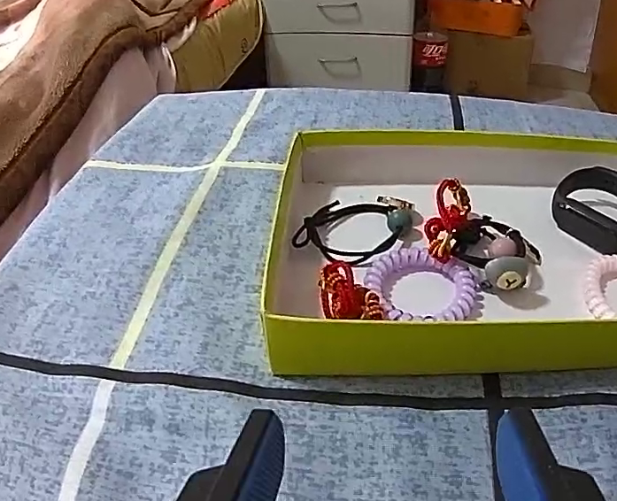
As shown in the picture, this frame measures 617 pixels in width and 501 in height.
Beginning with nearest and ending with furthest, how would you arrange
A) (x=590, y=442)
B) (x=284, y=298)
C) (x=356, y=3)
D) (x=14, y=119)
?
(x=590, y=442) < (x=284, y=298) < (x=14, y=119) < (x=356, y=3)

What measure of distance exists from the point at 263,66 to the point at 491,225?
125.9 centimetres

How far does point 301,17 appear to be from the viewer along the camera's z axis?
1.306 metres

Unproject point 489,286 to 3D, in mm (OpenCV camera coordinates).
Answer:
(84, 16, 242)

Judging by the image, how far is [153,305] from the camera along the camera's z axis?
251 mm

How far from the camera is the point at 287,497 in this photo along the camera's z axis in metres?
0.173

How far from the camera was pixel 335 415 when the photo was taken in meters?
0.199

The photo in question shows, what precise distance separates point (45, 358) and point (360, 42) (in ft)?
4.186

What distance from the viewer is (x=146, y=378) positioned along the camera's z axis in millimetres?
216

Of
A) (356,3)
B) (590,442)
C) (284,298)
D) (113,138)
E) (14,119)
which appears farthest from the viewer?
(356,3)

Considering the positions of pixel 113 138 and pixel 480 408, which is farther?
pixel 113 138

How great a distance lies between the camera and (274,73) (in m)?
1.420

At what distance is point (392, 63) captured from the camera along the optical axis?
1.361 metres

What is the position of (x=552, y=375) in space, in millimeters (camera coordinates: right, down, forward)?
(100, 52, 205)

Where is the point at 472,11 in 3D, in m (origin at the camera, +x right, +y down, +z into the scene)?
(0.455, -0.708, 1.433)

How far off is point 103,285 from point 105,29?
625mm

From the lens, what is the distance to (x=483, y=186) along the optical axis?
0.317 m

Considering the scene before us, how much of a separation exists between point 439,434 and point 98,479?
12.9 cm

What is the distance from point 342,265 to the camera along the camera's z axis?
0.233 meters

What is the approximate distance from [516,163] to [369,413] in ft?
0.625

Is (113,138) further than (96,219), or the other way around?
(113,138)

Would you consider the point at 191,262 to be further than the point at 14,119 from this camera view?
No

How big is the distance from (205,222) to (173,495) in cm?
16.0
